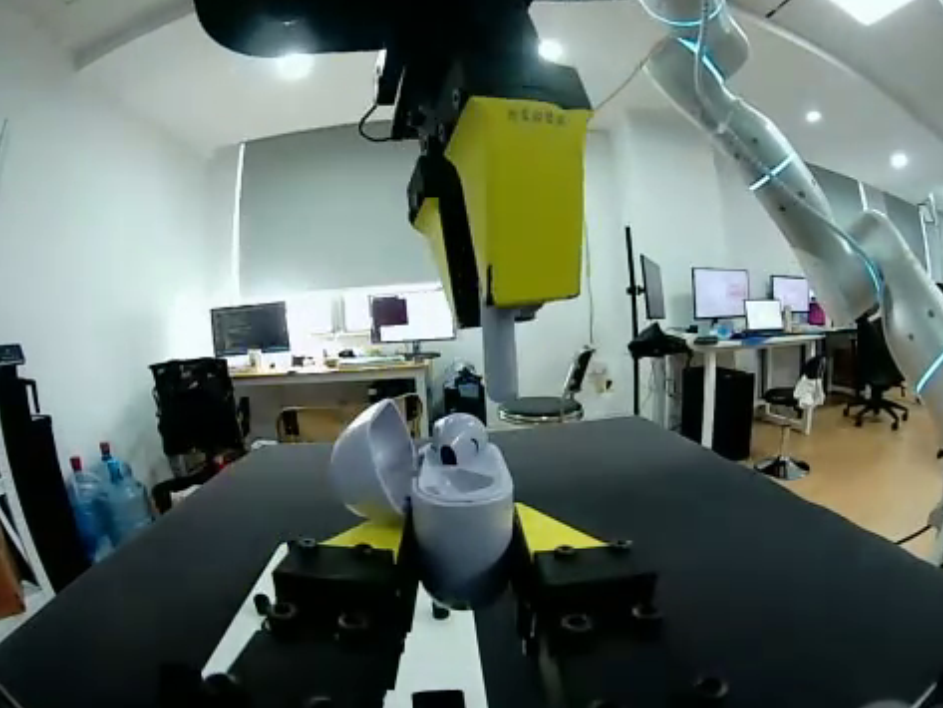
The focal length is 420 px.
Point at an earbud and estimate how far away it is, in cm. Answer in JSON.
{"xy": [457, 439], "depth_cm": 10.4}
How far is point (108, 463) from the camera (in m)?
1.255
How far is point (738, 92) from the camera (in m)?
1.999
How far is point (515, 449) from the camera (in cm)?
58.6
